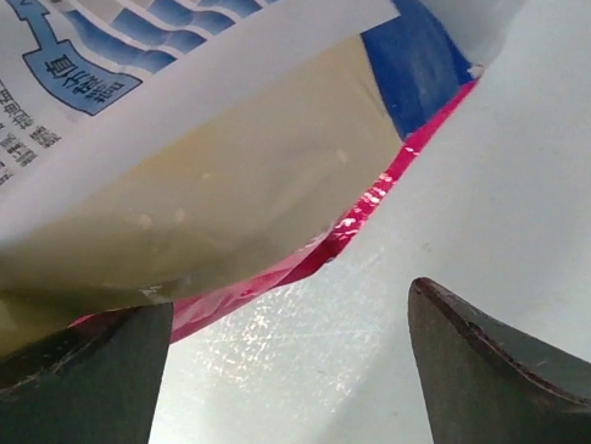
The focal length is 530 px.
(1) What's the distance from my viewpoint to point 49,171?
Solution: 95 millimeters
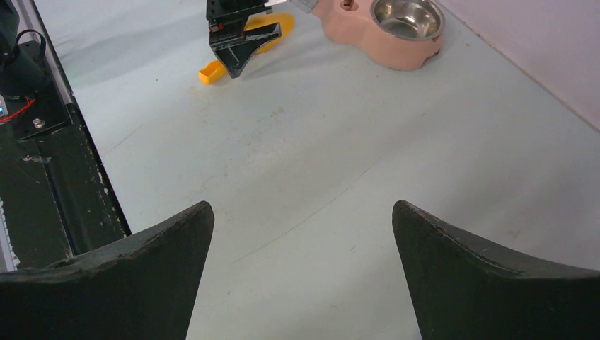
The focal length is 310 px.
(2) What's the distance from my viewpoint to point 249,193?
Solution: 424 millimeters
